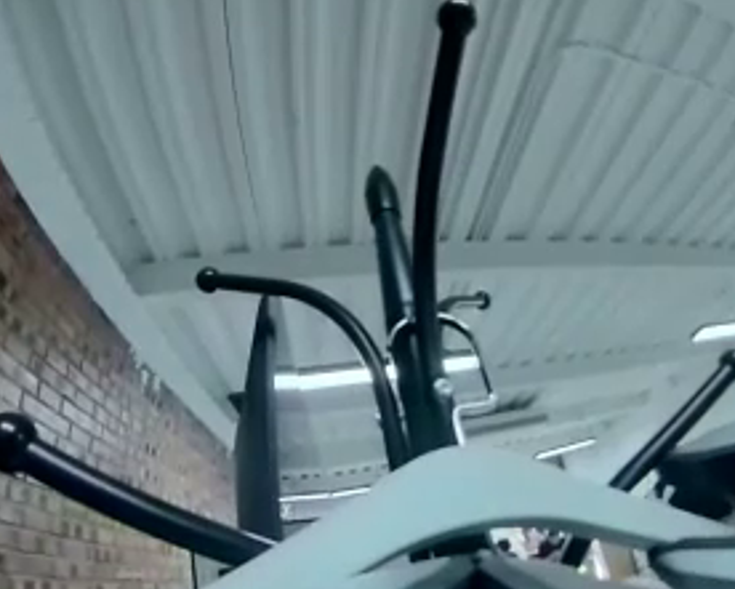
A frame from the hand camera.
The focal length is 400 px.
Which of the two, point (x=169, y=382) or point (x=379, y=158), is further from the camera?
I think point (x=169, y=382).
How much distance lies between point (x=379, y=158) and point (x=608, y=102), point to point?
3.1 feet
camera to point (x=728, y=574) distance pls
It's roughly 0.3 feet from the lens.
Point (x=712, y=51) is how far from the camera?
Its depth is about 3.8 feet.
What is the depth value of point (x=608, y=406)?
Close to 13.0 feet.
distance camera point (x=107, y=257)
Looks like 4.9 feet.
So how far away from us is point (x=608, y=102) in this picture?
Its depth is about 4.6 feet.
